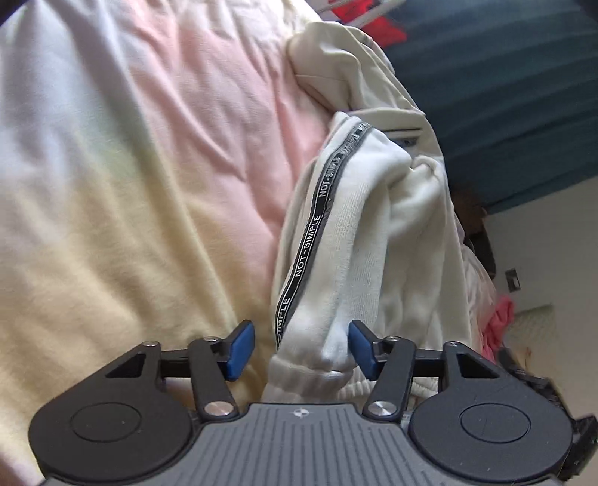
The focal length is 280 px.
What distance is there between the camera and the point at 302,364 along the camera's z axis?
12.2cm

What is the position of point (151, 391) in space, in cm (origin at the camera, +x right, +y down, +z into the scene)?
(-4.1, 3.5, 6.1)

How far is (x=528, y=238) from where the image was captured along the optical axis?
1.587m

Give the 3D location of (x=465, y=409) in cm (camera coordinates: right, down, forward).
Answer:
(4.1, 3.7, 5.4)

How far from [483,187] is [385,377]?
223.7 centimetres

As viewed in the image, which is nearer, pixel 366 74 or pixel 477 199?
pixel 366 74

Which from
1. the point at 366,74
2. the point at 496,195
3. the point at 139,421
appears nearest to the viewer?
the point at 139,421

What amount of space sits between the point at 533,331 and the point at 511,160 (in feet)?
3.945

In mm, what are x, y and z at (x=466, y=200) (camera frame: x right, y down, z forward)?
(1120, -416, 1632)

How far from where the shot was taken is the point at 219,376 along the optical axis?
0.246 feet

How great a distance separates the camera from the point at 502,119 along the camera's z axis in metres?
1.299

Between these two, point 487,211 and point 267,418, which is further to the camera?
point 487,211

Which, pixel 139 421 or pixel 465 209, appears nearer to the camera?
pixel 139 421

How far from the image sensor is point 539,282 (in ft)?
4.513

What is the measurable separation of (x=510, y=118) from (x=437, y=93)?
22.02 inches

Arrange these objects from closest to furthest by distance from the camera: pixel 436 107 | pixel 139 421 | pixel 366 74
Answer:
pixel 139 421 < pixel 366 74 < pixel 436 107

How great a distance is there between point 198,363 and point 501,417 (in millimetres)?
89

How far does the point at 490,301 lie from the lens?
1.016 metres

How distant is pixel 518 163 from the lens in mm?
1492

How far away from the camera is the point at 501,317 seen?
1007 millimetres

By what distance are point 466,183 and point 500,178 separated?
0.295 meters

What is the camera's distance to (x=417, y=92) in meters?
1.360
